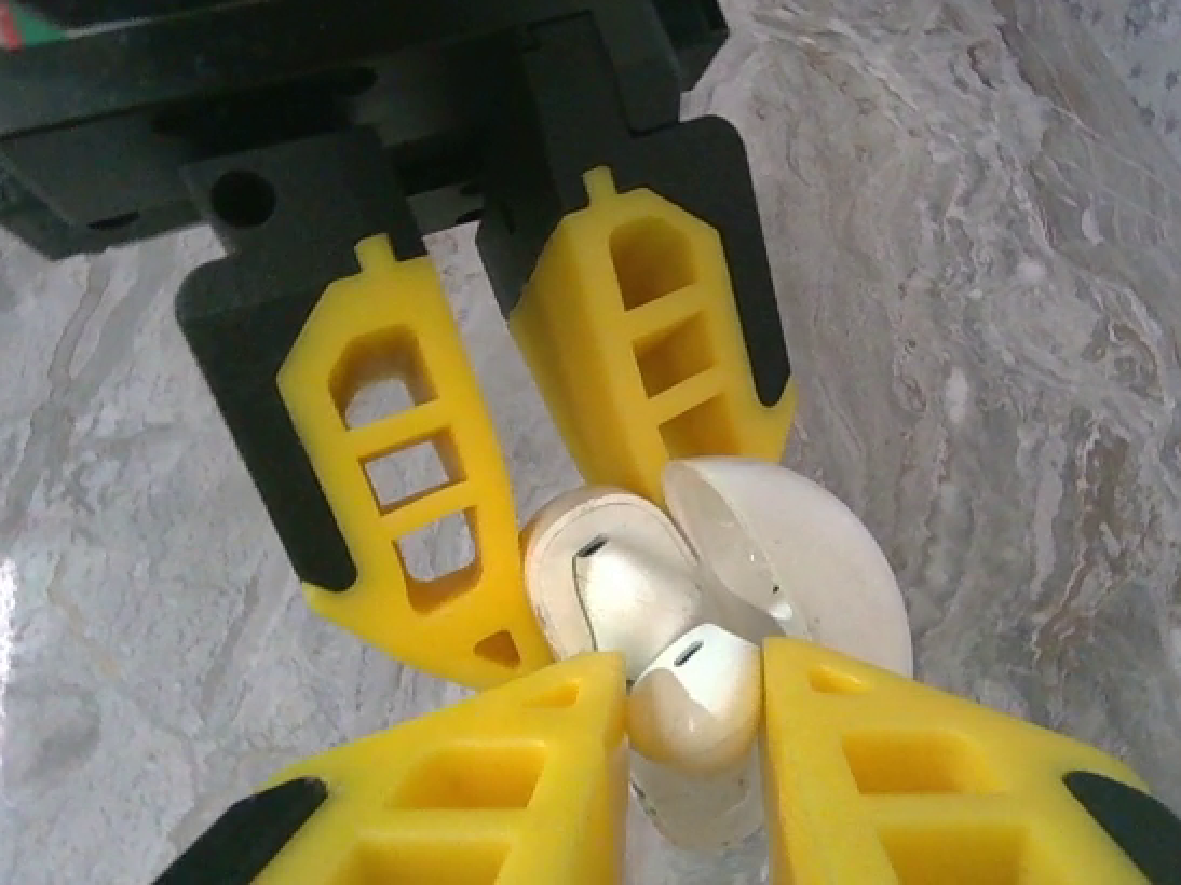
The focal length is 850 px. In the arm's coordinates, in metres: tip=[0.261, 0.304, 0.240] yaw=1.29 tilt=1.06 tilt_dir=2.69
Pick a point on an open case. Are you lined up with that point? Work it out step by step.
Open case: pixel (579, 547)
Where the gripper would land, going straight down: (695, 686)
Offset right in the image ≈ -0.014 m
Offset up in the image ≈ 0.017 m
Image right, in the arm's axes = (cos(yaw), sin(yaw)) = (cos(1.29), sin(1.29)) = (0.277, 0.961)
Image up, in the arm's axes = (-sin(yaw), cos(yaw)) = (-0.961, 0.277)
Move = offset right * image right + offset up * image up = -0.014 * (0.277, 0.961) + 0.017 * (-0.961, 0.277) = (-0.020, -0.009) m
Target = tip + move = (0.261, 0.304) + (-0.020, -0.009) = (0.241, 0.295) m
Length of the move = sqrt((-0.020)^2 + (-0.009)^2) = 0.022 m
Lined up (within 0.02 m)? 0.022 >= 0.02, so no
